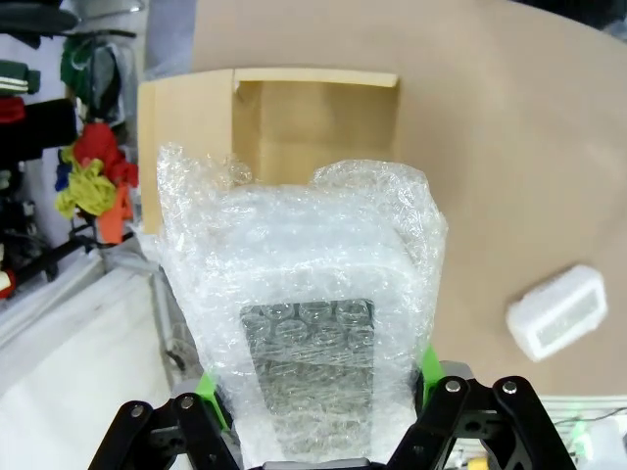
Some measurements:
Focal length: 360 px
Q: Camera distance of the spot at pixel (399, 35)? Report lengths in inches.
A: Approximately 15.1 in.
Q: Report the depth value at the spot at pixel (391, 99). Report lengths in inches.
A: Approximately 16.3 in.
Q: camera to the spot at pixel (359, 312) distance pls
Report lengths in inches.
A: Approximately 4.0 in.
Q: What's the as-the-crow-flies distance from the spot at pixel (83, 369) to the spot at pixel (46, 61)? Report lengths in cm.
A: Approximately 161.1 cm.
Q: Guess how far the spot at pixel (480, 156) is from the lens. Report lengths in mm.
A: Approximately 413 mm.
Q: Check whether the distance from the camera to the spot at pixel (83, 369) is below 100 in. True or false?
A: True.
